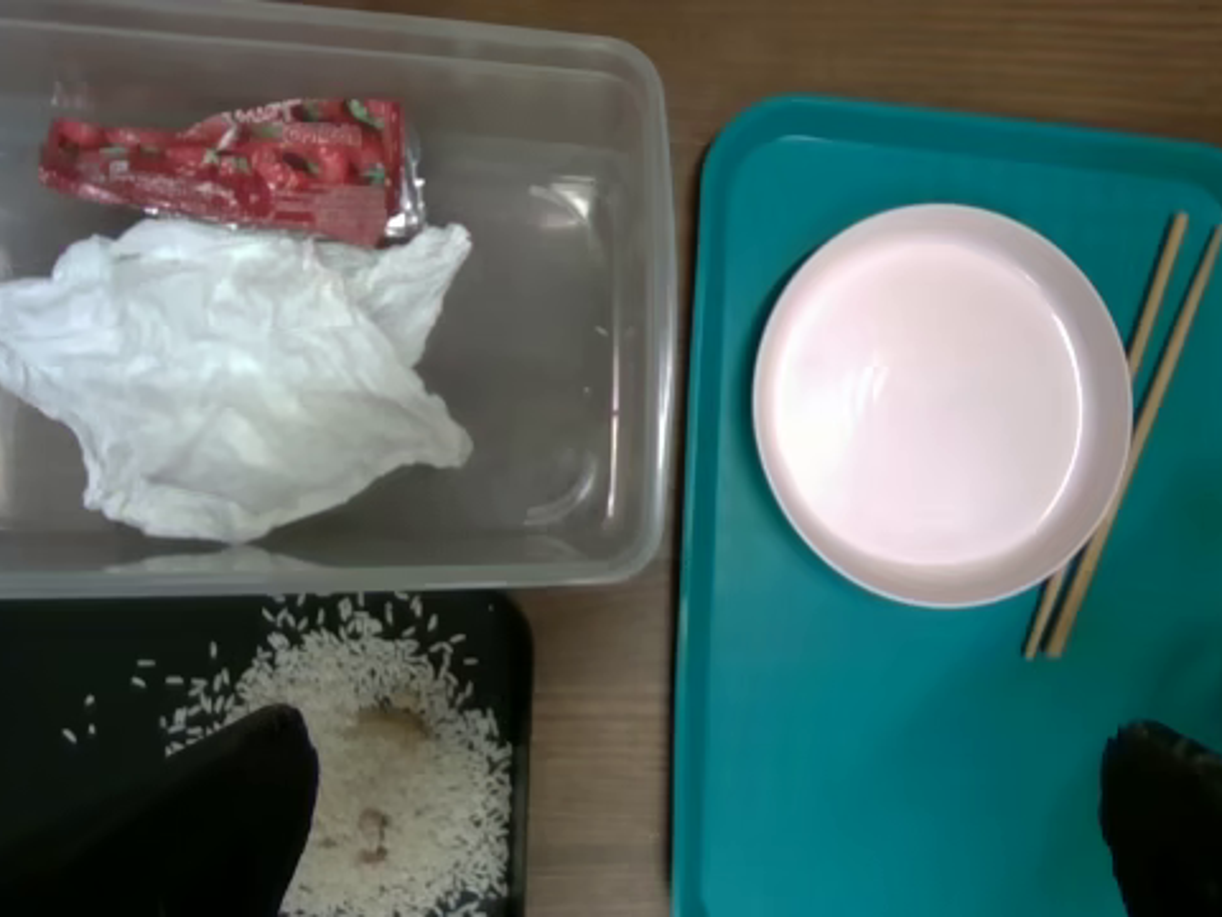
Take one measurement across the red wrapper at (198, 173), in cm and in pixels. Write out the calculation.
Actual size ~ 13.1 cm
Endpoints: (39, 173), (406, 173)
Size in pixels = 406 - 39 = 367 px
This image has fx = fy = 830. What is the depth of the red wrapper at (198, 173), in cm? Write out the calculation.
Distance = focal length * actual size / size in pixels = 830 * 13.1 / 367 = 29.6 cm
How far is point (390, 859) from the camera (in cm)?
35.5
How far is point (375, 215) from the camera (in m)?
0.329
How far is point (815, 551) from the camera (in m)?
0.378
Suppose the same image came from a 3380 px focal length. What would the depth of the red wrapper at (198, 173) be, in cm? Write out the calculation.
Distance = focal length * actual size / size in pixels = 3380 * 13.1 / 367 = 120.6 cm
